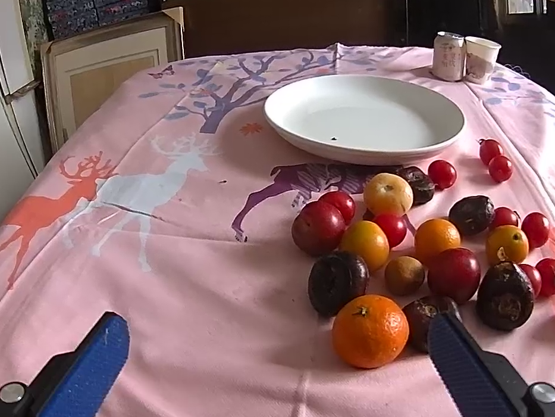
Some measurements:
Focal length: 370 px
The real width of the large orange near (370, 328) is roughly 4.4 cm.
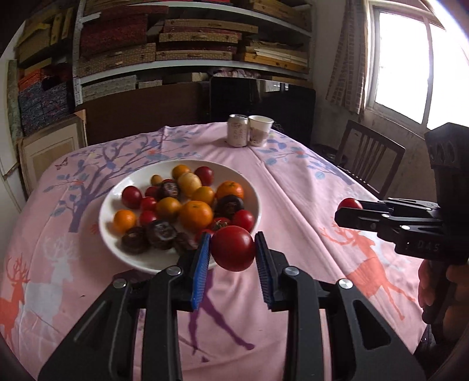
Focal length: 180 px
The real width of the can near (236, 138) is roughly 6.1 cm.
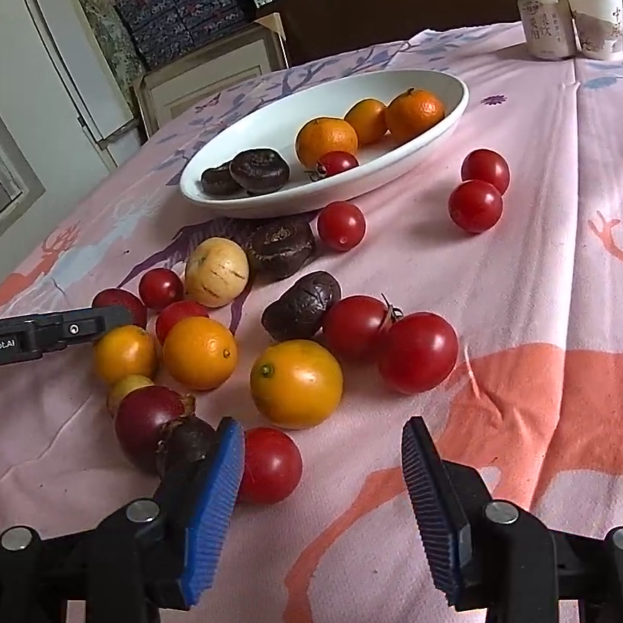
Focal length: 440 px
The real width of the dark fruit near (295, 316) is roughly 2.3 cm.
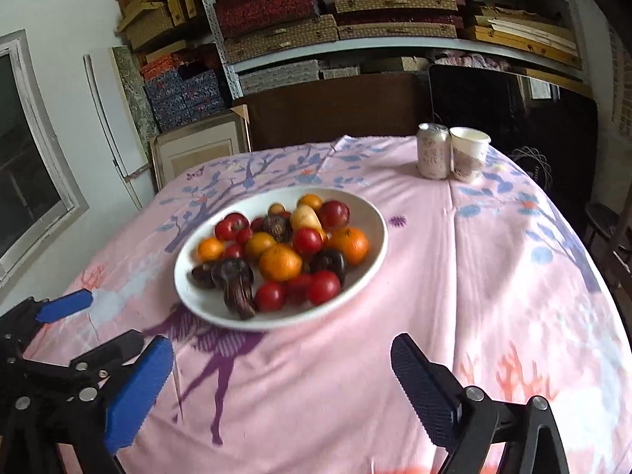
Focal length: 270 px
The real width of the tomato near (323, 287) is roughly 2.9 cm.
